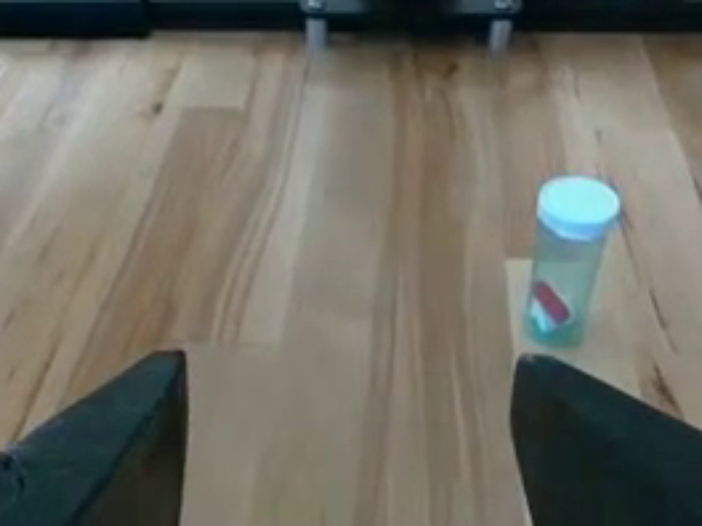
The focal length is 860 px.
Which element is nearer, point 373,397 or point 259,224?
point 373,397

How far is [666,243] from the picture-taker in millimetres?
375

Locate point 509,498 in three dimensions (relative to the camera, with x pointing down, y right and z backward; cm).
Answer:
(7.6, 5.0, -28.3)

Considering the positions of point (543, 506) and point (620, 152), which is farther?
point (620, 152)

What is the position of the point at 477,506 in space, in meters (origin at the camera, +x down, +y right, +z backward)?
(0.078, 0.040, -0.281)

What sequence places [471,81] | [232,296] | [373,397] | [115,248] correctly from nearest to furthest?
[373,397] < [232,296] < [115,248] < [471,81]

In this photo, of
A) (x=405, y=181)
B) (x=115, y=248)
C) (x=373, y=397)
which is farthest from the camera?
(x=405, y=181)

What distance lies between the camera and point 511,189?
15.88 inches

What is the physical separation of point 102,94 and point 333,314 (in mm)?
220

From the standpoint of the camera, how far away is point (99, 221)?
1.278 feet

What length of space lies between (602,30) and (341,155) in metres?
0.192

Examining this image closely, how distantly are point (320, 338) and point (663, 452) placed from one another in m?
0.259

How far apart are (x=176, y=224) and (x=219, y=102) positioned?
104mm

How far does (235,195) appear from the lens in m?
0.404

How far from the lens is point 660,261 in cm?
36.6

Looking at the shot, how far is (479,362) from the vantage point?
1.068ft

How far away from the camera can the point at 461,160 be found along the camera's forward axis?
16.55 inches

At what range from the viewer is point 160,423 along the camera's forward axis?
8.6cm

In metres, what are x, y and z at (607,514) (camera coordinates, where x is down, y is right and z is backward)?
(0.024, 0.024, -0.085)

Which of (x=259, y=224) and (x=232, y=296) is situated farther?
(x=259, y=224)

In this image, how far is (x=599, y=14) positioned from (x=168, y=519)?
0.476 meters

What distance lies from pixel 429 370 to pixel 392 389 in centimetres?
1.7

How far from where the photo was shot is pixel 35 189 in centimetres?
41.0
